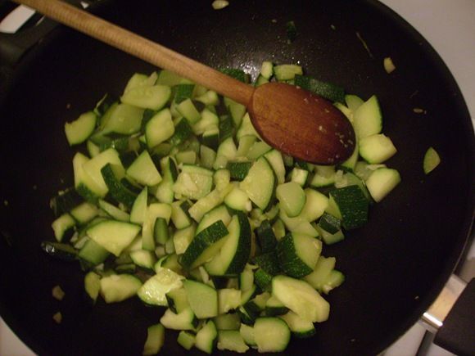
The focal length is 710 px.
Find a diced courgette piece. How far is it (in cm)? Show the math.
Position in the image: (232, 249)
Opposite edges: (221, 275), (246, 217)
Size in pixels = sqrt((246 - 221)^2 + (275 - 217)^2) = 63 px
True size ≈ 3.5 cm
Distance from the camera = focal length * true size / size in pixels = 710 * 3.5 / 63 = 39.4 cm
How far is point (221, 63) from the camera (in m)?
0.465
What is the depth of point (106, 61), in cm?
44.4
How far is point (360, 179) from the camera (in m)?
0.419
